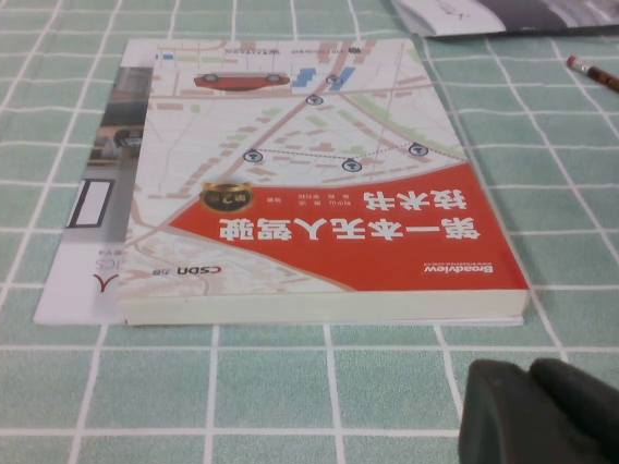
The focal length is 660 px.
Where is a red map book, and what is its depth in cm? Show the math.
Pixel: (303, 185)
Edges: (136, 185), (479, 180)
Size in the image = √((479 - 136)² + (185 - 180)²) = 343 px
Real size ≈ 18.1 cm
Distance from the camera = focal length · real size / size in the image = 660 · 18.1 / 343 = 34.8 cm
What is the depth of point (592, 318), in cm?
29.4
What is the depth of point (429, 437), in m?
0.254
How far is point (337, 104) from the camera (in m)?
0.413
